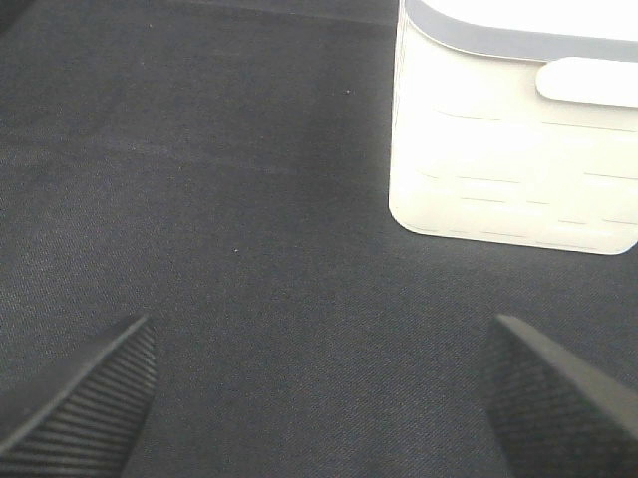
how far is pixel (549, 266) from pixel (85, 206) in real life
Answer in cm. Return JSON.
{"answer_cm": 40.6}
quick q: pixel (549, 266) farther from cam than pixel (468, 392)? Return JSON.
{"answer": true}
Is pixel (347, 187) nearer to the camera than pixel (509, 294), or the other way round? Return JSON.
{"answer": "pixel (509, 294)"}
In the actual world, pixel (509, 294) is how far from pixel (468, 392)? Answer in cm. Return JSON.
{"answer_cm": 9.4}
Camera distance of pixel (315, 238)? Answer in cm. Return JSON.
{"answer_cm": 43.3}
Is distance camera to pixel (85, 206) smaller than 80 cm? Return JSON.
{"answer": true}
